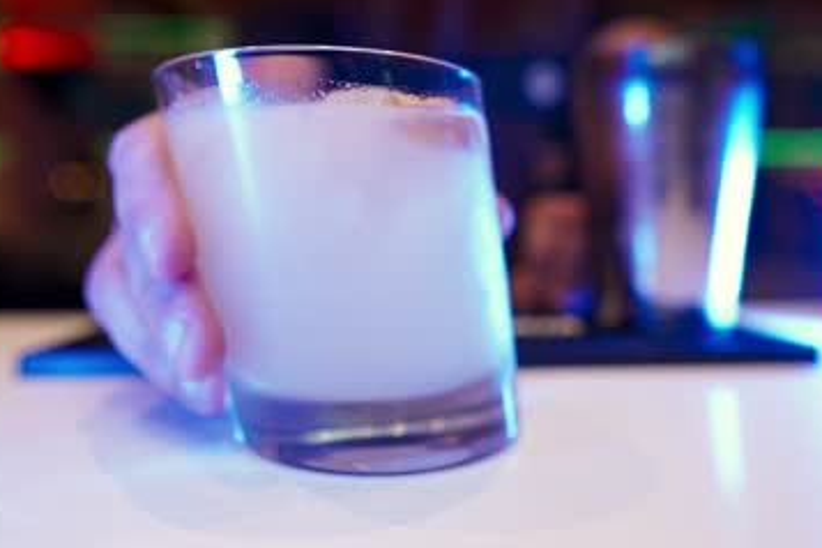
**Need the farther of the drinking glass and the bar mat from the camera.
A. the bar mat
B. the drinking glass**
A

**The drinking glass length?
A. 12.7 centimetres
B. 19.4 centimetres**
A

**the drinking glass, width
A. 2.7 centimetres
B. 4.0 centimetres
C. 5.8 centimetres
D. 8.5 centimetres**
D

**How wide do my fingers need to spread to hold the metal cocktail shaker?
A. 13.0 centimetres
B. 8.7 centimetres**
B

**Need the metal cocktail shaker's length.
A. 31.6 centimetres
B. 14.8 centimetres**
B

